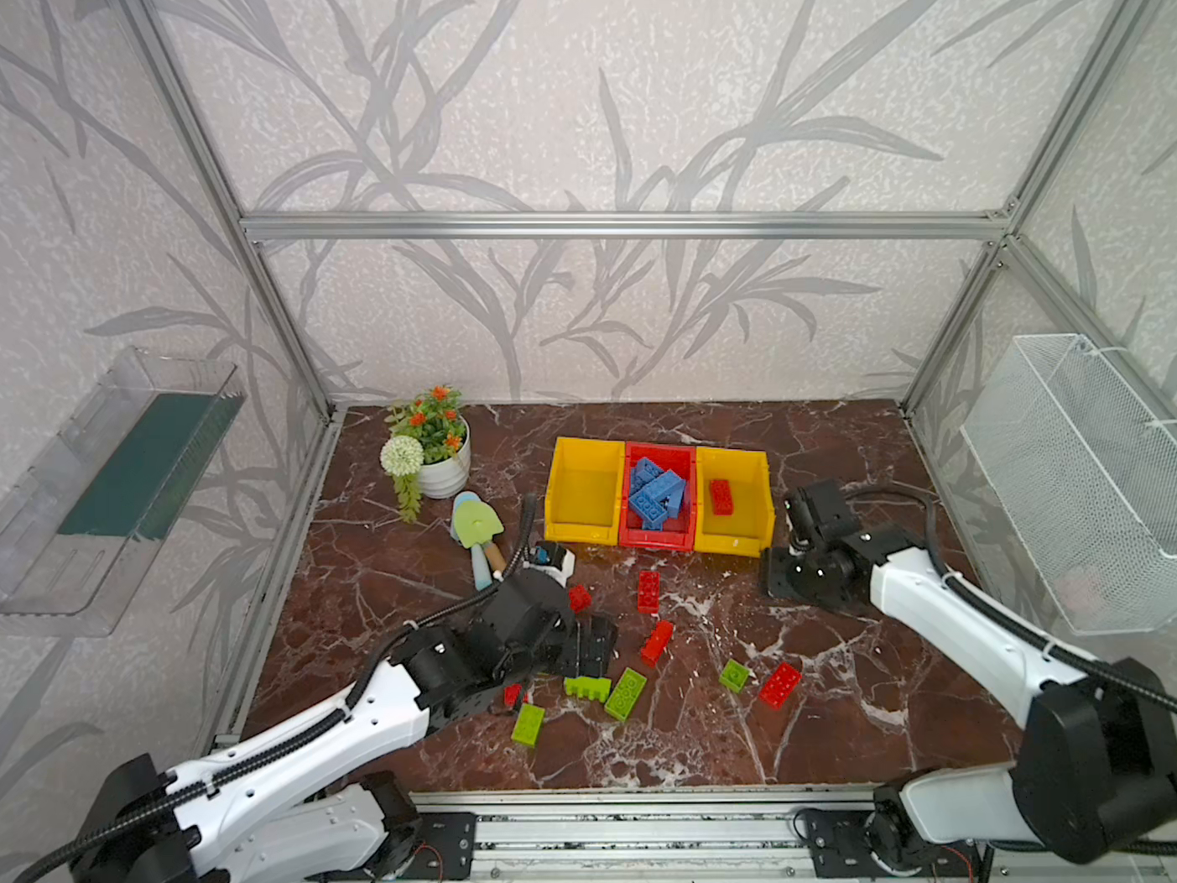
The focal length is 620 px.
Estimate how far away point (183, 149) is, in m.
0.85
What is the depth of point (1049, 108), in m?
0.85
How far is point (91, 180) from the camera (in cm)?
70.6
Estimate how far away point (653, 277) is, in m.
1.06
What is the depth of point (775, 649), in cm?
91.6
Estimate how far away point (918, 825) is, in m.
0.63
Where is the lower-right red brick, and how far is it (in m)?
(780, 686), 0.864 m
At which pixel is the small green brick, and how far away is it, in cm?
(735, 676), 87.4 cm
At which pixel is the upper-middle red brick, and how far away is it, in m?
(648, 584), 0.964 m
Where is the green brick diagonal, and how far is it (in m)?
(626, 695), 0.850 m
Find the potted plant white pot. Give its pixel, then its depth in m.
(427, 451), 0.983 m
